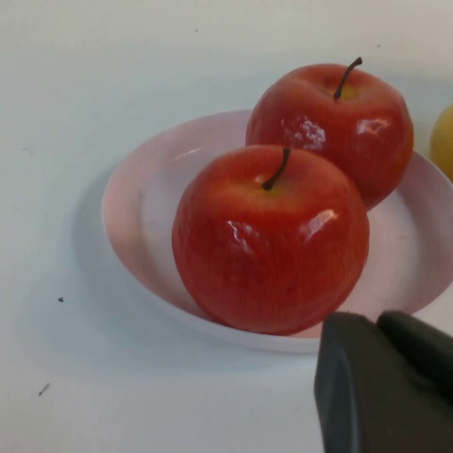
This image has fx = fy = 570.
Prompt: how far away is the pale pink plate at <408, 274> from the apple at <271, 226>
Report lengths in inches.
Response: Approximately 4.5 in.

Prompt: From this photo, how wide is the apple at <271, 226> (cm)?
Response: roughly 8.0 cm

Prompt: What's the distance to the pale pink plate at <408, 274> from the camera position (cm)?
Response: 28.7 cm from the camera.

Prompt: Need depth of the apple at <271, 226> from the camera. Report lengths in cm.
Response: Roughly 21.3 cm from the viewpoint.

